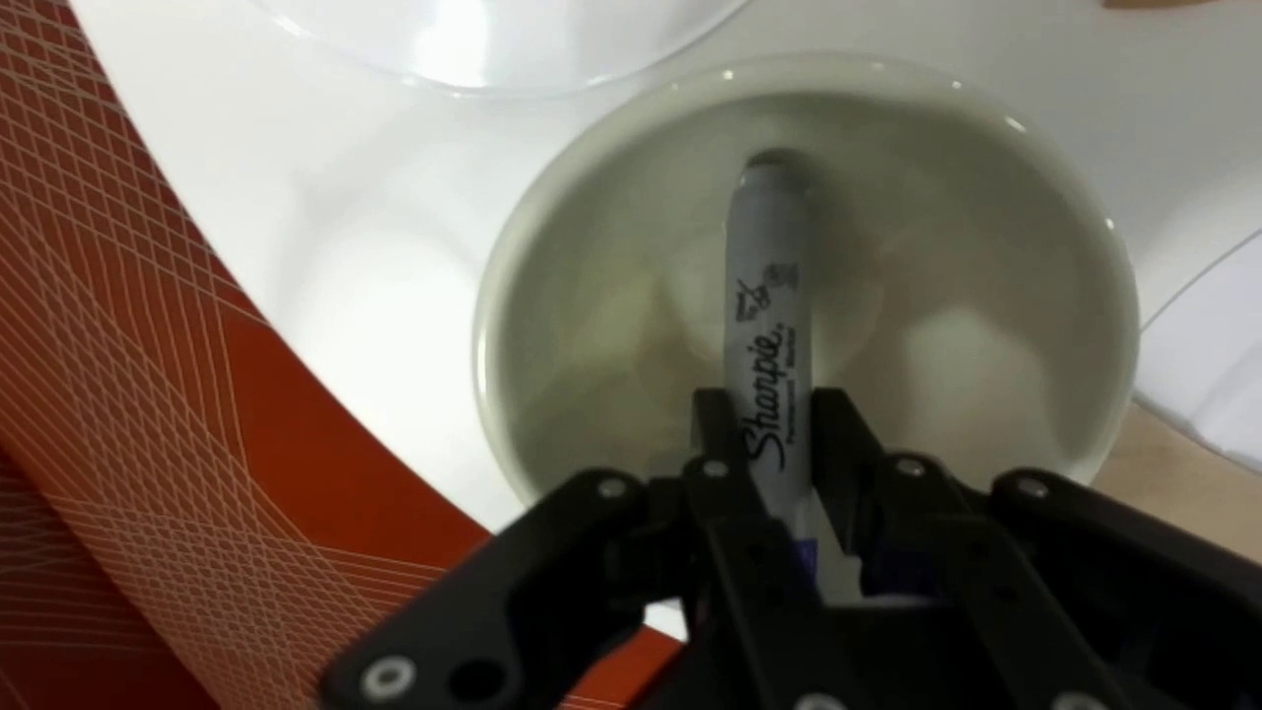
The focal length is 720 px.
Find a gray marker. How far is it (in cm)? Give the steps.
Pixel: (768, 297)
Endpoints: (725, 371), (811, 369)
Apparent span = sqrt((811 - 725)^2 + (371 - 369)^2) = 86 px
Physical span ≈ 1.9 cm
Depth = focal length * physical span / apparent span = 720 * 1.9 / 86 = 15.9 cm
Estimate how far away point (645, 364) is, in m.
0.19
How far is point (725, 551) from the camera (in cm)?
9.6
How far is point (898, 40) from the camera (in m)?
0.17
